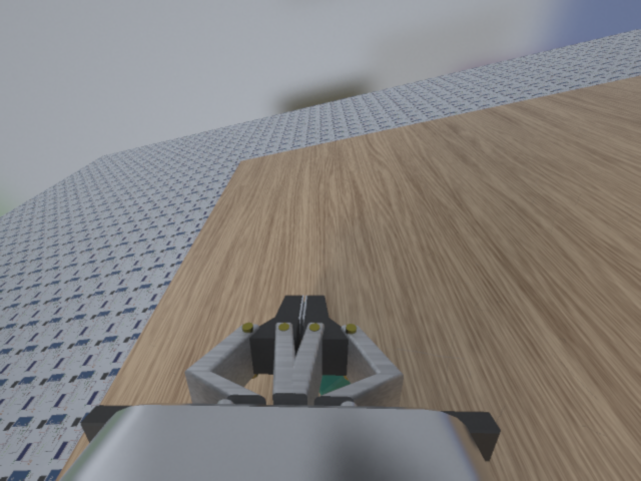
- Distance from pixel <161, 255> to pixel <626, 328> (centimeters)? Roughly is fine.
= 208
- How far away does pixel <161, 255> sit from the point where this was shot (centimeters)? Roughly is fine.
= 173
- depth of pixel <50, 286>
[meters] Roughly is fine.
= 1.74
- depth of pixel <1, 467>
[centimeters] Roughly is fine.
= 91
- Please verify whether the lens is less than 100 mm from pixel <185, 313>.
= No
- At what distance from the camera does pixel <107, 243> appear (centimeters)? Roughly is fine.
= 203
